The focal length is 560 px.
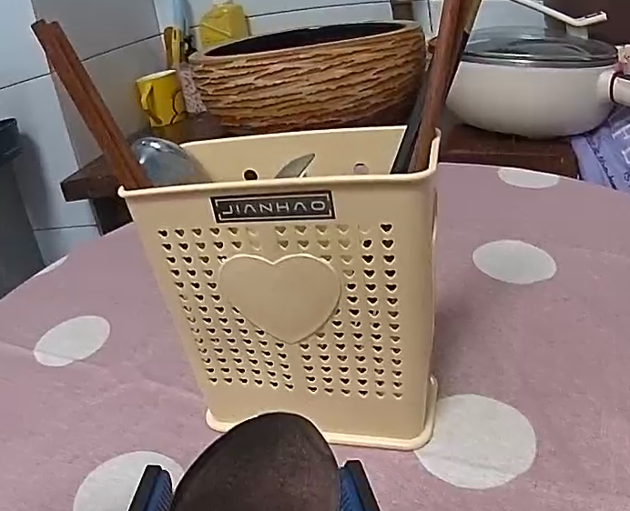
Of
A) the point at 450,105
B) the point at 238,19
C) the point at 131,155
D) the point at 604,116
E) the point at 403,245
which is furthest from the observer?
the point at 238,19

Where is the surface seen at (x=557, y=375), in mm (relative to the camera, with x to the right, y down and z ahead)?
(151, 69, 318)

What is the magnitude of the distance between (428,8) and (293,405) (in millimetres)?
979

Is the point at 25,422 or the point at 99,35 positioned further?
the point at 99,35

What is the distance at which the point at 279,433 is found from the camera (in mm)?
116

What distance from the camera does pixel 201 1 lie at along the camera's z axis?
112.3 centimetres

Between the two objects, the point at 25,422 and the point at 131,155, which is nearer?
the point at 131,155

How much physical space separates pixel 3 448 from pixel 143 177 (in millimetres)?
217

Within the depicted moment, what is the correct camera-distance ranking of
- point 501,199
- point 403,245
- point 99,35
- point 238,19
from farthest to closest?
point 238,19 → point 99,35 → point 501,199 → point 403,245

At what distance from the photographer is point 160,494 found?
0.103 meters

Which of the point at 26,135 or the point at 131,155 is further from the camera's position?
the point at 26,135

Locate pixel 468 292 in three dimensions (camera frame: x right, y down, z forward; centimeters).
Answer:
(11.6, 2.6, 41.1)

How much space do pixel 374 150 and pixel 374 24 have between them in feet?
2.641

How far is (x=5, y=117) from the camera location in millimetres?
903

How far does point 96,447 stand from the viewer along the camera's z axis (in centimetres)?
31.2

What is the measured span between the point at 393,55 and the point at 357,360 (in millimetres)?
611

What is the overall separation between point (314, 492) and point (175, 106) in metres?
1.069

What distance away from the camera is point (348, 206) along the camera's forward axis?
223 millimetres

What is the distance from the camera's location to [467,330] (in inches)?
14.56

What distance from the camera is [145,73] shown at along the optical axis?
111.6cm

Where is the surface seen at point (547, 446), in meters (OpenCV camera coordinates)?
(0.127, 0.098, 0.269)

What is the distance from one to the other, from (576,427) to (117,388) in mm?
296

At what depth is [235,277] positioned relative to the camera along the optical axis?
0.832 ft
